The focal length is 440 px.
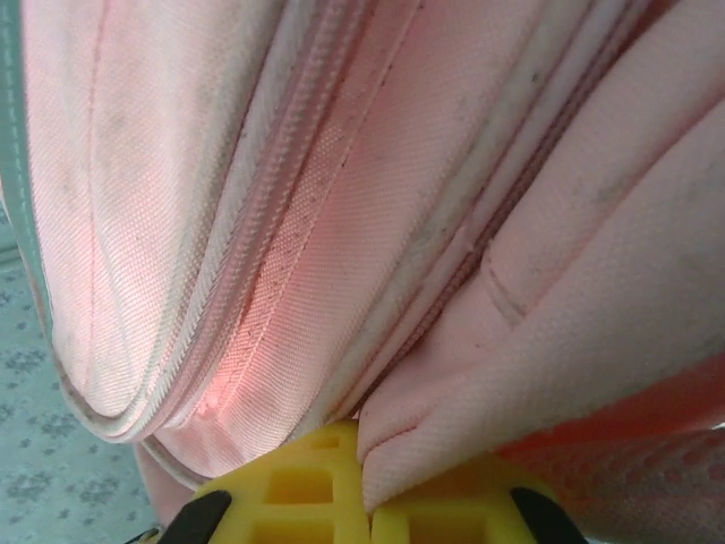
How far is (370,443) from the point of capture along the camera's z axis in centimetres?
7.0

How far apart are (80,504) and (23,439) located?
12.7cm

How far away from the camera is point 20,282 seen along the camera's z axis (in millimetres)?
727

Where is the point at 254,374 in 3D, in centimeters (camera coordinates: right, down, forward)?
(-2.7, 2.5, 10.8)

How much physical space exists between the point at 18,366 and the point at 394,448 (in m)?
0.820

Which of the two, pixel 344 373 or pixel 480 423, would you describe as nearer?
pixel 480 423

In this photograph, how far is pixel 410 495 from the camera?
0.061 metres

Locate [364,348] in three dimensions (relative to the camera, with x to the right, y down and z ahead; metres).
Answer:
(0.000, 0.014, 0.083)

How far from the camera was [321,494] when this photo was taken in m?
0.071

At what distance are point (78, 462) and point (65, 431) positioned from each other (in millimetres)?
52

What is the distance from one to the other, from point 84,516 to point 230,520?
2.468ft

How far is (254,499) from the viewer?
0.062 m

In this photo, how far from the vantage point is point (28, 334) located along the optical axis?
27.47 inches

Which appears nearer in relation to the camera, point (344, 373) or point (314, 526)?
point (314, 526)

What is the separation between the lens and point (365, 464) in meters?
0.065

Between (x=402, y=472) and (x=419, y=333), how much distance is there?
0.086ft

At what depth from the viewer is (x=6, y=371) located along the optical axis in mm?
662

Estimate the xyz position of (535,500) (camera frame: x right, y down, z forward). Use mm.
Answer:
(23, 31, 60)

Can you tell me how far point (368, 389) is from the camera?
0.286 ft

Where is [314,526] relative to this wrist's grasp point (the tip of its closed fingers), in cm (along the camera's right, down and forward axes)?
(-0.8, -0.2, -3.5)

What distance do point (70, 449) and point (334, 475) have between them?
764 millimetres

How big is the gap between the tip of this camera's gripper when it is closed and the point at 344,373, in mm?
18
